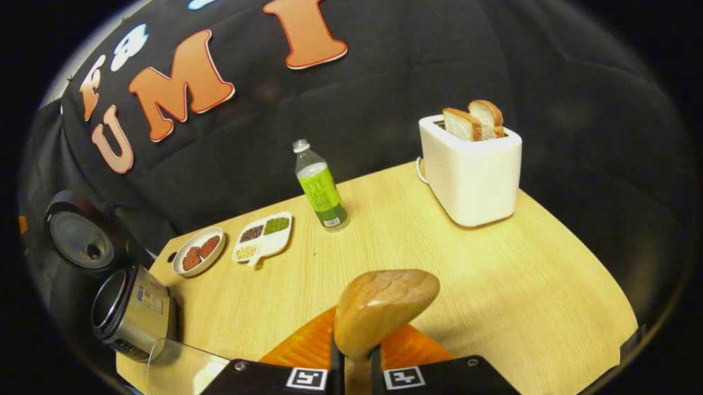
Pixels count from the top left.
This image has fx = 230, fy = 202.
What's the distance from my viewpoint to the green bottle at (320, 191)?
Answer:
40.6 cm
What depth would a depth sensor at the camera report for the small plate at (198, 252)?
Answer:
52.9 cm
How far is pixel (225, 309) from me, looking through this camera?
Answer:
33.2 cm
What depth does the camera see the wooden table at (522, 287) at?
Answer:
20.6 cm
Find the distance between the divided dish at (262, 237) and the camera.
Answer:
49.3 cm
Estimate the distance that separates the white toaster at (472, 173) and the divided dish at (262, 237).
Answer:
45.1 cm
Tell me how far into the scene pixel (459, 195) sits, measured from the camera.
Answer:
30.6 cm
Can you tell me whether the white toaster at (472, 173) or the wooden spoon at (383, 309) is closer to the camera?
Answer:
The wooden spoon
